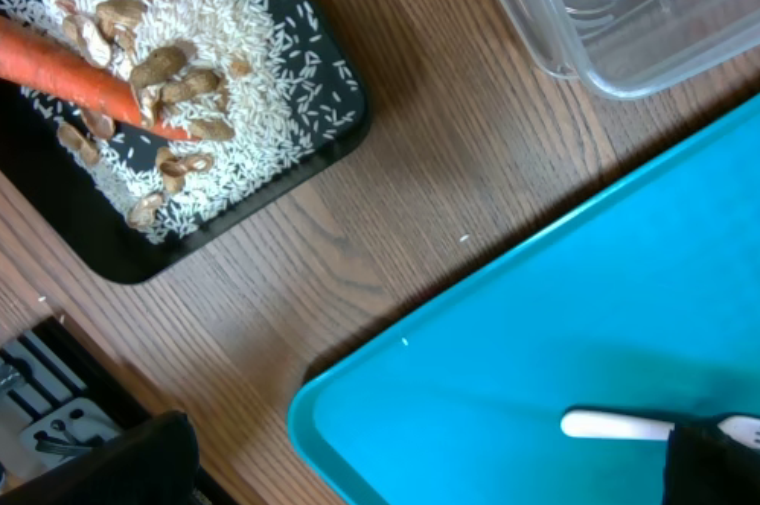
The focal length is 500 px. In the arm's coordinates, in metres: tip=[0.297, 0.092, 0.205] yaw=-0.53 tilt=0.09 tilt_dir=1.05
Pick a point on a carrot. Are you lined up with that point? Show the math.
Carrot: at (2, 49)
Spot straight below the gripper: (433, 194)
Offset right in the image ~ -0.217 m
Offset up in the image ~ 0.078 m
Image right, in the arm's axes = (cos(yaw), sin(yaw)) = (cos(-0.53), sin(-0.53)) = (0.863, -0.506)
Image up, in the arm's axes = (-sin(yaw), cos(yaw)) = (0.506, 0.863)
Move = offset right * image right + offset up * image up = -0.217 * (0.863, -0.506) + 0.078 * (0.506, 0.863) = (-0.148, 0.177) m
Target = tip + move = (0.297, 0.092) + (-0.148, 0.177) = (0.149, 0.269) m
Distance to move = sqrt((-0.148)**2 + 0.177**2) = 0.231 m
Lined up (within 0.02 m)? 0.231 >= 0.02, so no
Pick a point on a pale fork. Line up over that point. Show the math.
Pale fork: at (585, 423)
Spot straight below the gripper: (433, 194)
Offset right in the image ~ 0.107 m
Offset up in the image ~ -0.160 m
Image right, in the arm's axes = (cos(yaw), sin(yaw)) = (cos(-0.53), sin(-0.53)) = (0.863, -0.506)
Image up, in the arm's axes = (-sin(yaw), cos(yaw)) = (0.506, 0.863)
Move = offset right * image right + offset up * image up = 0.107 * (0.863, -0.506) + (-0.160) * (0.506, 0.863) = (0.011, -0.192) m
Target = tip + move = (0.297, 0.092) + (0.011, -0.192) = (0.308, -0.100) m
Distance to move = sqrt(0.011**2 + (-0.192)**2) = 0.192 m
Lined up to begin with (within 0.02 m)? 0.192 >= 0.02, so no
